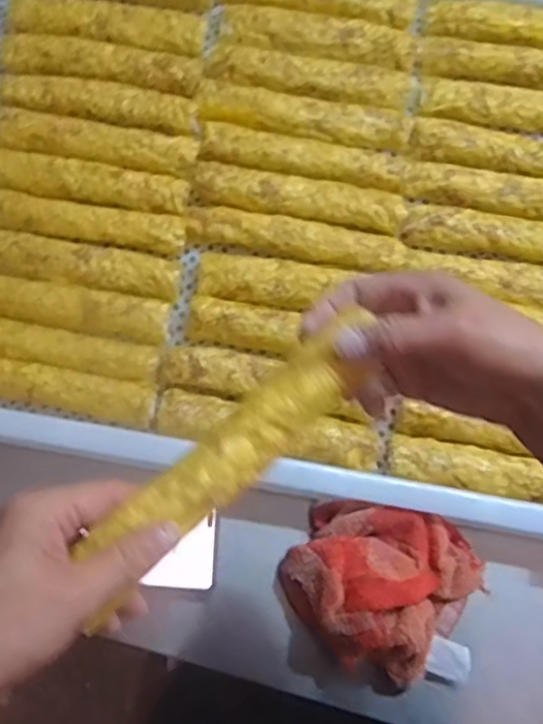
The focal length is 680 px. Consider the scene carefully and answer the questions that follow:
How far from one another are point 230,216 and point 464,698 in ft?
1.562

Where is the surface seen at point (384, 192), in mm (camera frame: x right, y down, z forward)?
(107, -166, 675)

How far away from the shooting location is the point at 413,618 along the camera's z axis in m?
0.557

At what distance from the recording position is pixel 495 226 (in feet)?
2.242

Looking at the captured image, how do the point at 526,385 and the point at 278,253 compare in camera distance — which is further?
the point at 278,253

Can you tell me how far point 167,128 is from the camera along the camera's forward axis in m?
0.683

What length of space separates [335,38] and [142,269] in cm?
33.7

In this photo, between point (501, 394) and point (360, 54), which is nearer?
point (501, 394)

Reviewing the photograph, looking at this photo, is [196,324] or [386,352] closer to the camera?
[386,352]

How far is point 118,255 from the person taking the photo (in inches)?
24.74

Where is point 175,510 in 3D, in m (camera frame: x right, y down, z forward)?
(-0.047, 0.072, 0.325)

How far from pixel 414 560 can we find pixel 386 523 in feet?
0.118

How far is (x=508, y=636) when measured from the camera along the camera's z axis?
0.619 m

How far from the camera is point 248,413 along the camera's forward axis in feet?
1.135

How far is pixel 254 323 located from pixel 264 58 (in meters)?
0.294

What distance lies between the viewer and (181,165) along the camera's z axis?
671mm

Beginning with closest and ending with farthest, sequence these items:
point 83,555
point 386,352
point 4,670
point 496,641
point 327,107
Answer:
point 4,670 < point 83,555 < point 386,352 < point 496,641 < point 327,107

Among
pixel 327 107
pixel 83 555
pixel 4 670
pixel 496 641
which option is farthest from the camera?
pixel 327 107

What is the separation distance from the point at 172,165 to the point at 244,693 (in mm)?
493

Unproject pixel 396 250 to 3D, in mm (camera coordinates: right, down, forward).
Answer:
(116, -108, 668)

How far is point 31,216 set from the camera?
2.040ft

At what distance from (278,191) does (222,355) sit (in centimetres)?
17.8

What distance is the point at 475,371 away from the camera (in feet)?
1.168
